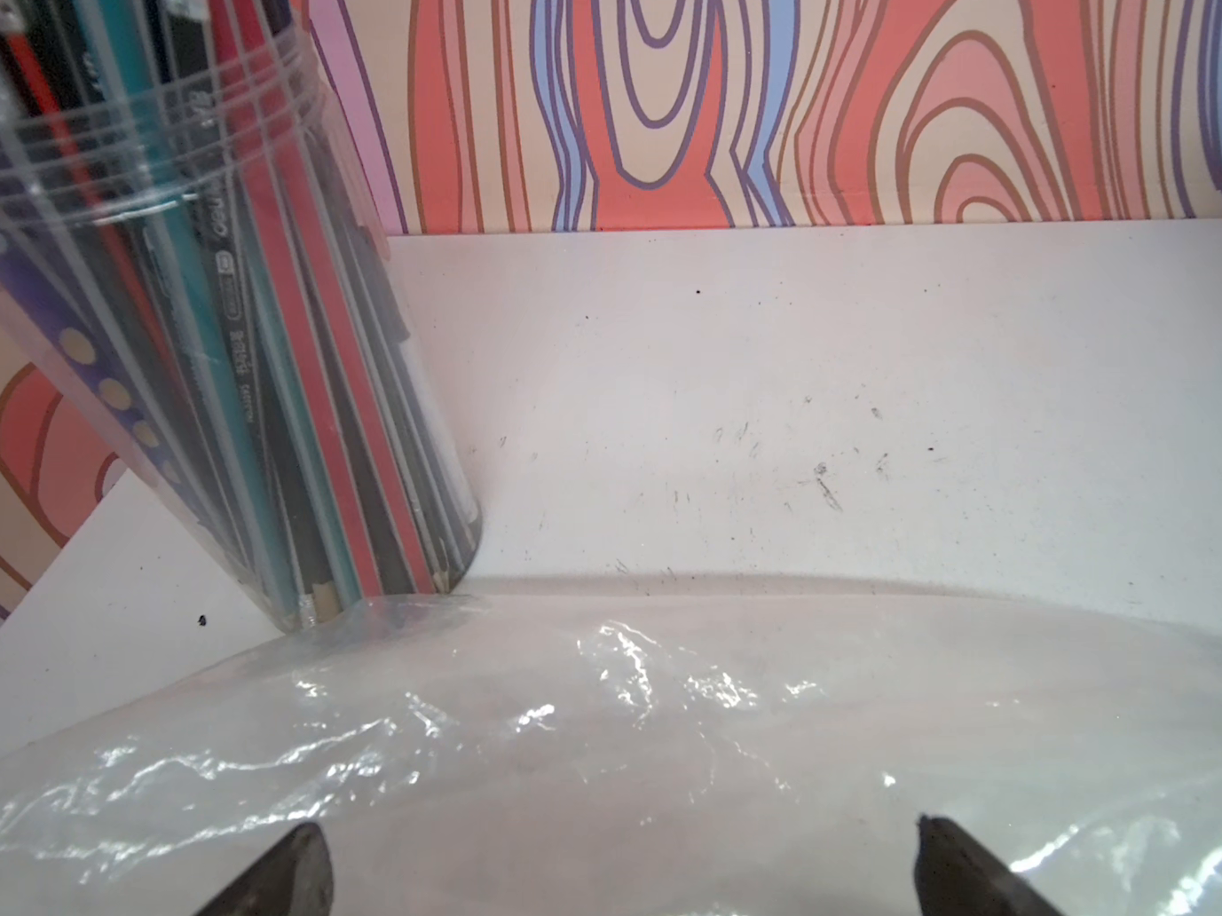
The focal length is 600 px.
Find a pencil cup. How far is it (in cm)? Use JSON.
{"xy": [163, 232], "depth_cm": 11.0}
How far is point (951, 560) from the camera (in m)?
0.212
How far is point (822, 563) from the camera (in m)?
0.214
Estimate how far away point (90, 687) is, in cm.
20.1
